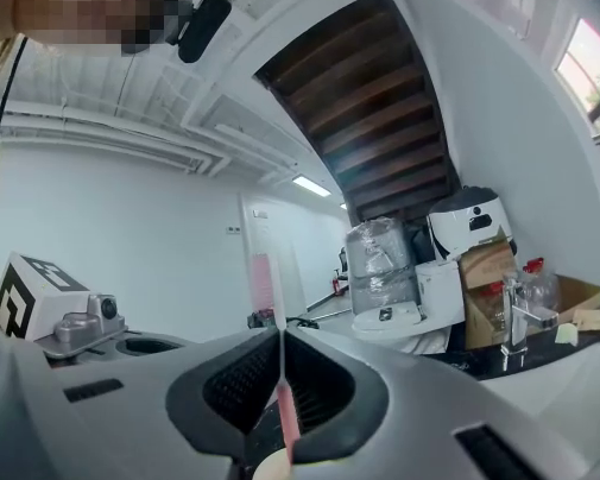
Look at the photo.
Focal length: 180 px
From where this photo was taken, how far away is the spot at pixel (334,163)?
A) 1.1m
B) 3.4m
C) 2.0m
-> C) 2.0m
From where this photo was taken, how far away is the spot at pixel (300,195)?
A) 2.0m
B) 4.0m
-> B) 4.0m
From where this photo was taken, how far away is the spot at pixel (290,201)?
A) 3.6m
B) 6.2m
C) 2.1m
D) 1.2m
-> A) 3.6m
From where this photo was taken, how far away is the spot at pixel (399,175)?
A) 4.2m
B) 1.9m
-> B) 1.9m
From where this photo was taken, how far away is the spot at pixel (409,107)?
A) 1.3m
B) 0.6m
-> A) 1.3m
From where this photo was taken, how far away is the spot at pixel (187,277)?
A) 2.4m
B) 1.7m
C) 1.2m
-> B) 1.7m
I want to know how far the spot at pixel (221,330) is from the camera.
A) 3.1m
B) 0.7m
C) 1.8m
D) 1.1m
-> C) 1.8m
